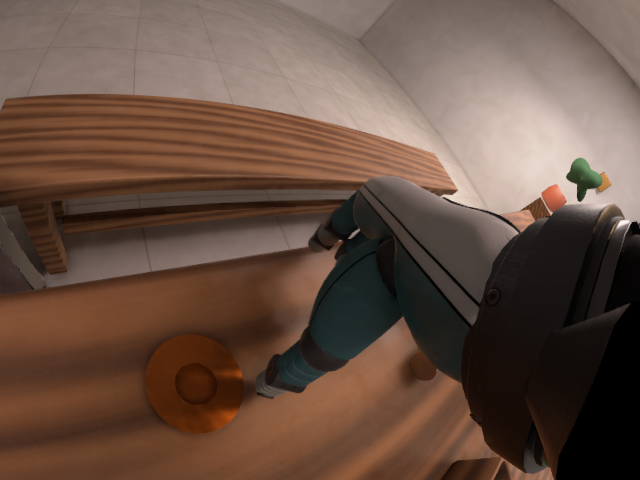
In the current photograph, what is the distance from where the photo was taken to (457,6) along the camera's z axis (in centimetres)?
332.1

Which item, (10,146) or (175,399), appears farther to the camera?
(10,146)

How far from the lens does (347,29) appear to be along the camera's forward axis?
456.4cm

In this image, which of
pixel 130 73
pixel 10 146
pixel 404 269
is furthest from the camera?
pixel 130 73

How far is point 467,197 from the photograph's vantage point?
334.7 cm

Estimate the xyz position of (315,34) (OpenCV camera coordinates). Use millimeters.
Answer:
(-65, -2962, 3428)

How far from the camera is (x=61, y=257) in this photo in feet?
1.934

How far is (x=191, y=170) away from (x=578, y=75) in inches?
182.96

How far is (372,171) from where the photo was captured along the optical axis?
3.505 ft

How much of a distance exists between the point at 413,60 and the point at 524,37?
2002 mm

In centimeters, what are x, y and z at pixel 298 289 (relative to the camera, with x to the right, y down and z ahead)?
(-1.6, 3.6, 20.8)

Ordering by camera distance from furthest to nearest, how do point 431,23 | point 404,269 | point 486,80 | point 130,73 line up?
point 431,23, point 486,80, point 130,73, point 404,269

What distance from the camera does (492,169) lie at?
3578mm

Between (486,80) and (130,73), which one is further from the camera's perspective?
(486,80)

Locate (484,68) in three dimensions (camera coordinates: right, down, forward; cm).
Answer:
(249.3, -259.9, 333.2)

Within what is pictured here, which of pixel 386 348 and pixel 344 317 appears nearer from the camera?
pixel 344 317

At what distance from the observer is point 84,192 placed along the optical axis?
1.454 ft

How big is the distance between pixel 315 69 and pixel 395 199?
3.013 metres

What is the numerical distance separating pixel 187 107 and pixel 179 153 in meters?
0.186

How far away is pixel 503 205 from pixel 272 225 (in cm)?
365.1

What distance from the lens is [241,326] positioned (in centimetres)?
16.8

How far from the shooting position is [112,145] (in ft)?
1.608

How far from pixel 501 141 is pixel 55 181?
4528mm
